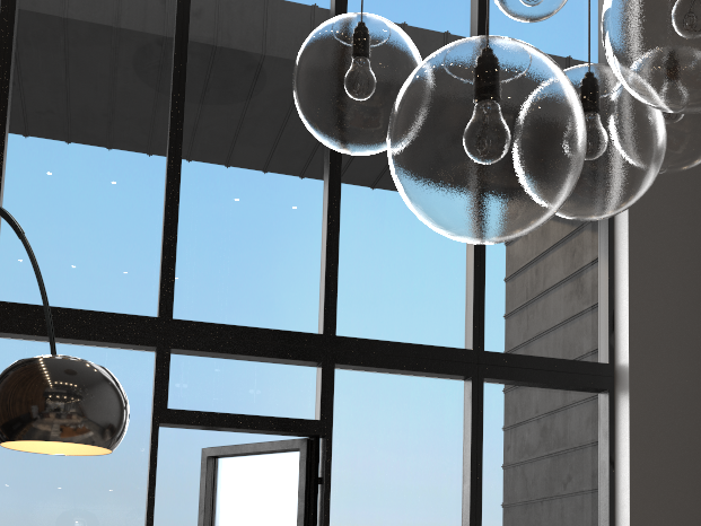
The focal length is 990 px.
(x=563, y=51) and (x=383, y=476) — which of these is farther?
(x=563, y=51)

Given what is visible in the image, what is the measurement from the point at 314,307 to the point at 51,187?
1.46 meters

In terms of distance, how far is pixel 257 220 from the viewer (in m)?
5.52

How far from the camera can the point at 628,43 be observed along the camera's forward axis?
4.34ft

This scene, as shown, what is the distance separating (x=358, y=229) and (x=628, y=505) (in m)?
2.16

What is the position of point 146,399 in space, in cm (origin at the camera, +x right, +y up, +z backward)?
(-105, -69, -507)

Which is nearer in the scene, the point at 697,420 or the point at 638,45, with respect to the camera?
the point at 638,45

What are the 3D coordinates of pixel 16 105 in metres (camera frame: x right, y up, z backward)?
(-1.69, 0.77, -5.37)

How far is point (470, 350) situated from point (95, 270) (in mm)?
2035

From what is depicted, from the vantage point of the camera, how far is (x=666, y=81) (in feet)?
4.30

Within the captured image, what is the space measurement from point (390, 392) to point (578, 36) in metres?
2.61

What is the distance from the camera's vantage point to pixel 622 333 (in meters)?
5.67

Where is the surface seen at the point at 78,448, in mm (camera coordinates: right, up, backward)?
(-681, -462, -2466)

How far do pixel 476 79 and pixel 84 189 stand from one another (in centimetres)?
446

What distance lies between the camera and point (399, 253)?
568cm

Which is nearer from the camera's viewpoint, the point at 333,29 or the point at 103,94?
the point at 333,29

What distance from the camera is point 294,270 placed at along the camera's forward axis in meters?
5.49

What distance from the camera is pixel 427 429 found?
5411 millimetres

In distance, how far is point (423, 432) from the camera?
17.7ft

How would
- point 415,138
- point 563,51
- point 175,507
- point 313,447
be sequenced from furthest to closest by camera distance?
point 175,507 → point 563,51 → point 313,447 → point 415,138

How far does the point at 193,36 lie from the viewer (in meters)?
5.75

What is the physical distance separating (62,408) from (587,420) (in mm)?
4059

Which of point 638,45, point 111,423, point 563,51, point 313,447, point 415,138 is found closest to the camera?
point 415,138
